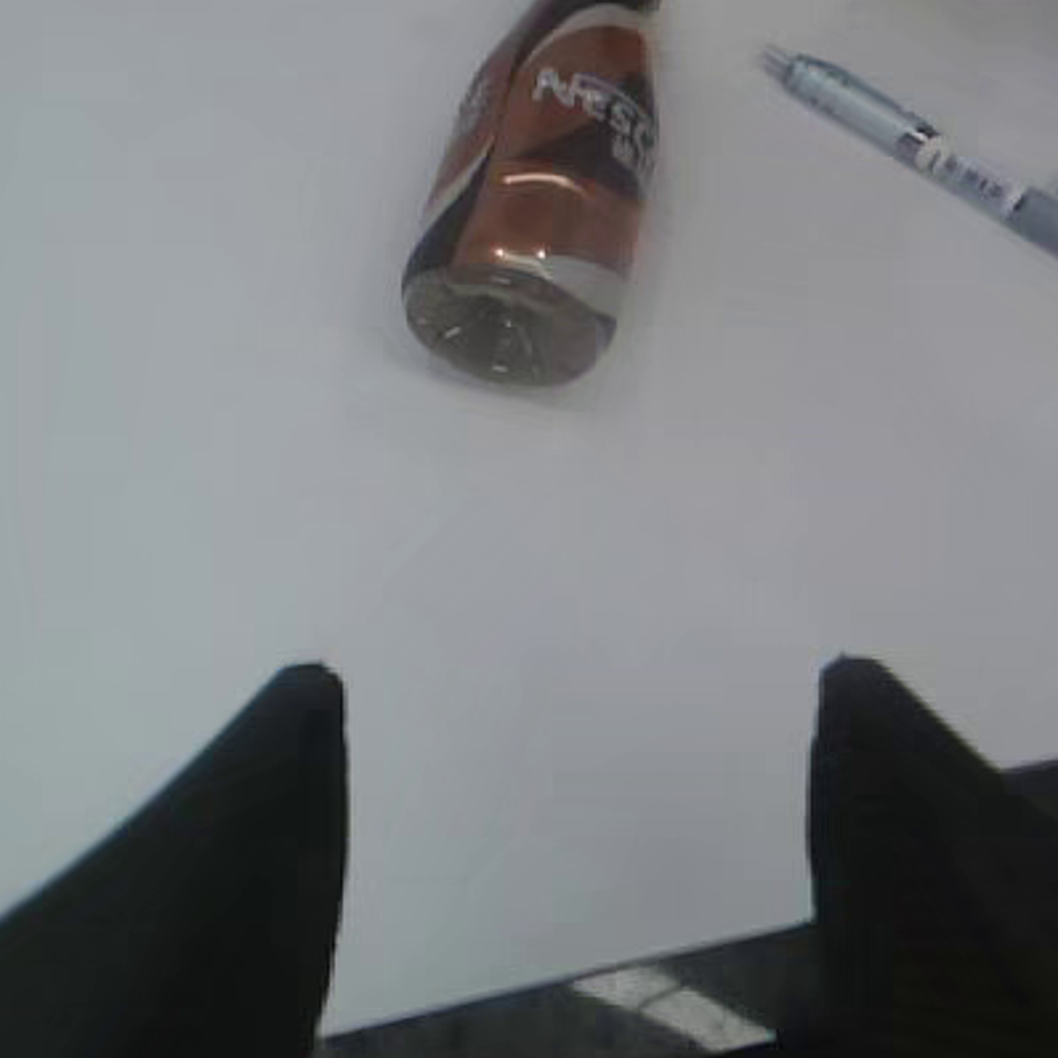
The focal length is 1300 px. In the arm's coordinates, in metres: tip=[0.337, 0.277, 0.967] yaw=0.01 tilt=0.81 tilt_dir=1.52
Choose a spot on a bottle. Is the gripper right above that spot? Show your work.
Bottle: pixel (532, 216)
Where the gripper would land: (497, 924)
Error right in the picture ≈ 0.002 m
Error up in the picture ≈ 0.162 m
Picture right, in the arm's axes = (cos(yaw), sin(yaw)) = (cos(0.01), sin(0.01)) = (1.000, 0.010)
Picture up, in the arm's axes = (-sin(yaw), cos(yaw)) = (-0.010, 1.000)
Move = error right · picture right + error up · picture up = 0.002 · (1.000, 0.010) + 0.162 · (-0.010, 1.000) = (0.000, 0.162) m
New position = tip + move = (0.337, 0.277) + (0.000, 0.162) = (0.337, 0.439) m
Length of the move = √(0.000² + 0.162²) = 0.162 m
Lined up (within 0.02 m)? 0.162 ≥ 0.02, so no
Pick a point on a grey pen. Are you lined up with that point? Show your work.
Grey pen: pixel (828, 89)
Where the gripper would land: (497, 924)
Error right in the picture ≈ 0.096 m
Error up in the picture ≈ 0.248 m
Picture right, in the arm's axes = (cos(yaw), sin(yaw)) = (cos(0.01), sin(0.01)) = (1.000, 0.010)
Picture up, in the arm's axes = (-sin(yaw), cos(yaw)) = (-0.010, 1.000)
Move = error right · picture right + error up · picture up = 0.096 · (1.000, 0.010) + 0.248 · (-0.010, 1.000) = (0.094, 0.249) m
New position = tip + move = (0.337, 0.277) + (0.094, 0.249) = (0.431, 0.526) m
Length of the move = √(0.094² + 0.249²) = 0.266 m
Lined up (within 0.02 m)? 0.266 ≥ 0.02, so no
